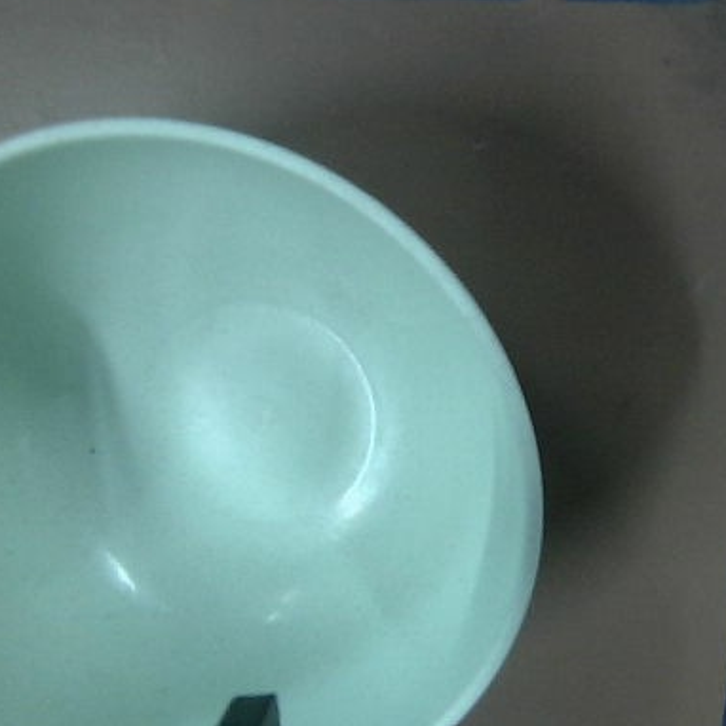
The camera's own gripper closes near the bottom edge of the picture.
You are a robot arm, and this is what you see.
Where's the green bowl at pixel column 189, row 453 relative to the claw, left or right? Use a full sentence.
To center on the green bowl at pixel column 189, row 453, the arm must translate left.
Along the gripper's forward direction, how far do the fingertips have left to the green bowl at pixel column 189, row 453? Use a full sentence.
The approach-axis offset between the TCP and the green bowl at pixel column 189, row 453 is 5.2cm.
